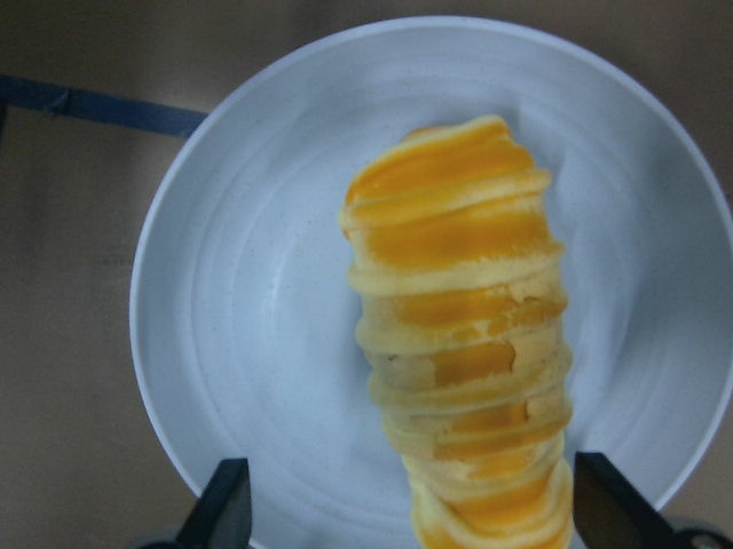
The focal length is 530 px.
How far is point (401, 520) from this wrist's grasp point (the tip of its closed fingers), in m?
0.072

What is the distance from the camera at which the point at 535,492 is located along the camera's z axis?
0.161m

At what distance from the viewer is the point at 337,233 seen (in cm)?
19.1

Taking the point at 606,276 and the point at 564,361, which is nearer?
the point at 564,361

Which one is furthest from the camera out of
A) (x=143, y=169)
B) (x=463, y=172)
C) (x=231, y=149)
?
(x=143, y=169)

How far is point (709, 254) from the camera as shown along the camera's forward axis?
0.168m

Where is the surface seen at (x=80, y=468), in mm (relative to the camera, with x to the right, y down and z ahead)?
(-120, 81, 222)

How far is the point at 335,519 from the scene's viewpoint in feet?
0.689

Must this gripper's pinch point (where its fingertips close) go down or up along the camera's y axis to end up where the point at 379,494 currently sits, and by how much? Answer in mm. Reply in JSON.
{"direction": "down", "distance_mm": 32}

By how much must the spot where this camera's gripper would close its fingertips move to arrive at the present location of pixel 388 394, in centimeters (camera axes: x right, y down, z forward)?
(-0.6, -2.0, 0.7)

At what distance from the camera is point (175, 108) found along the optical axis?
0.187m

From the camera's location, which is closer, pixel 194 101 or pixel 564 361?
pixel 564 361

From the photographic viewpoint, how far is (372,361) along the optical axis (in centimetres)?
17.1

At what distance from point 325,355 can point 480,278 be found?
0.256 feet

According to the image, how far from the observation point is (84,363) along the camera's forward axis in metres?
0.211

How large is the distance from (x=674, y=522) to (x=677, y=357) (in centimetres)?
8.1

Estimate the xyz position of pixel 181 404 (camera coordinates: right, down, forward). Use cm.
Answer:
(-6.7, 4.6, 19.0)

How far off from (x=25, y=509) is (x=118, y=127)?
0.169 metres

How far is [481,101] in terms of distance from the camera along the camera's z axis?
174 millimetres

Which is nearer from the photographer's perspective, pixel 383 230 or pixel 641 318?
pixel 383 230

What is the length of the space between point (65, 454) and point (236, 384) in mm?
85

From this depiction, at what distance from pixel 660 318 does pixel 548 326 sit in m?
0.061

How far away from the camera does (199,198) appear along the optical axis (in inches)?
6.91

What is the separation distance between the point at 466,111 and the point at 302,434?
0.441 feet

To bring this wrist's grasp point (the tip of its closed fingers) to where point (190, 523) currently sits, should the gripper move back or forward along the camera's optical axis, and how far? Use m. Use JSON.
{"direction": "back", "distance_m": 0.048}

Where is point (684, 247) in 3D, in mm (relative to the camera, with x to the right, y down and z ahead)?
(104, -9, 175)

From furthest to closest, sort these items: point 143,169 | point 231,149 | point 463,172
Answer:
point 143,169
point 231,149
point 463,172
